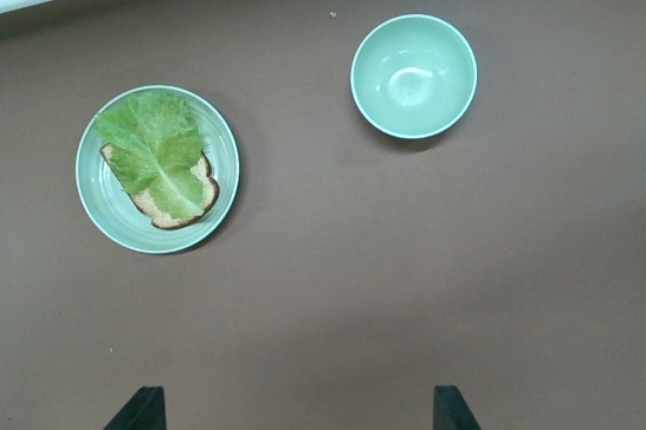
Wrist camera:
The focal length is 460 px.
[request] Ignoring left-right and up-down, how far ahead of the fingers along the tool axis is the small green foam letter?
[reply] Not in this picture
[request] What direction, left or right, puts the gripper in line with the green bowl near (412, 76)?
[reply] Right
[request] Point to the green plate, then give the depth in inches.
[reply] (225, 161), 21.8 inches
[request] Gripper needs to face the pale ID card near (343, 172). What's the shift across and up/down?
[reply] Not in view
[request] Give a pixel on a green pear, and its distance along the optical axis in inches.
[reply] Not in this picture
